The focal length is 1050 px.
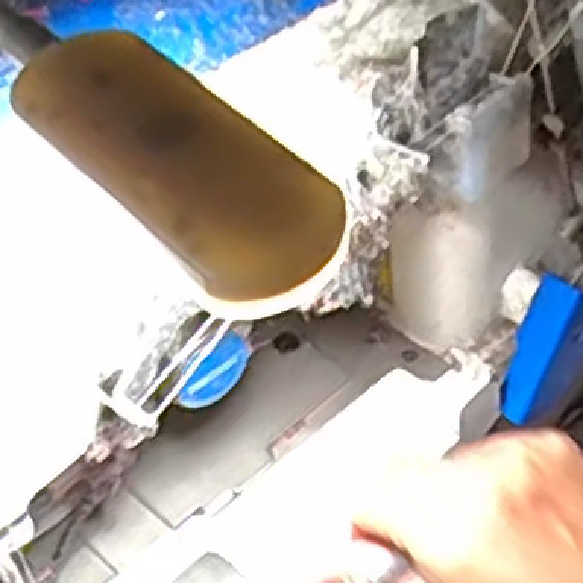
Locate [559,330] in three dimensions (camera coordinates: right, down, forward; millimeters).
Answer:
(113, 16, 438)

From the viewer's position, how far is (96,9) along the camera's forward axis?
283 millimetres

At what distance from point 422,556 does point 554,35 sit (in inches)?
6.97

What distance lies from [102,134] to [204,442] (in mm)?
258

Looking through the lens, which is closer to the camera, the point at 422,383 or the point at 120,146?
the point at 120,146

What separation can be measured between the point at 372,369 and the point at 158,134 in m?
0.277

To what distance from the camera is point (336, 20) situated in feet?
1.022

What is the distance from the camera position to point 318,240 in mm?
194

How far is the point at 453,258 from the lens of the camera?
0.434 m

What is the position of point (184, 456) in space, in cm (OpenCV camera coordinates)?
(-4.5, 7.0, 44.3)

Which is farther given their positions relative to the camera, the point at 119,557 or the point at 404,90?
the point at 119,557

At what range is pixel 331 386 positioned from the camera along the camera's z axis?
18.12 inches

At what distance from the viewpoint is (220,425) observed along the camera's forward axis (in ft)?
1.479

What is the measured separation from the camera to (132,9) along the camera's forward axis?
28.3cm

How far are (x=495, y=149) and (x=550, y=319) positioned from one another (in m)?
0.140

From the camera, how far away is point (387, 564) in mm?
385

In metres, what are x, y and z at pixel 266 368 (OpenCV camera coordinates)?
(-0.011, 0.034, 0.468)

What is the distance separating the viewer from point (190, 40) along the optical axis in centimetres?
28.5

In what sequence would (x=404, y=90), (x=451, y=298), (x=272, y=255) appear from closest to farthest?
(x=272, y=255)
(x=404, y=90)
(x=451, y=298)

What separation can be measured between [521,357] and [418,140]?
0.160 meters

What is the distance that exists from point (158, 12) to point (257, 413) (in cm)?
21.2

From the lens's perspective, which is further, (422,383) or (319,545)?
(422,383)

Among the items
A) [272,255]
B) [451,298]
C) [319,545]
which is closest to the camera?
[272,255]
